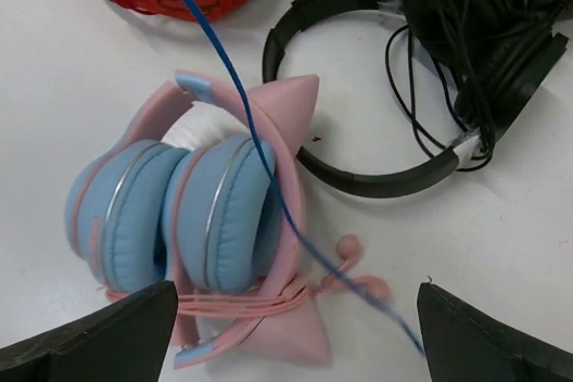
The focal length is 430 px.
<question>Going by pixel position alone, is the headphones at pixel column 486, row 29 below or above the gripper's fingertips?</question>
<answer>Above.</answer>
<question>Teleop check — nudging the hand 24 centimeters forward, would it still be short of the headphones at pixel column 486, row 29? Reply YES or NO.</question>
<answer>NO.</answer>
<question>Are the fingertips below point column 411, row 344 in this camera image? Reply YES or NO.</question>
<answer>NO.</answer>
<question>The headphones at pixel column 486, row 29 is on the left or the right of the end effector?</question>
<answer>right</answer>
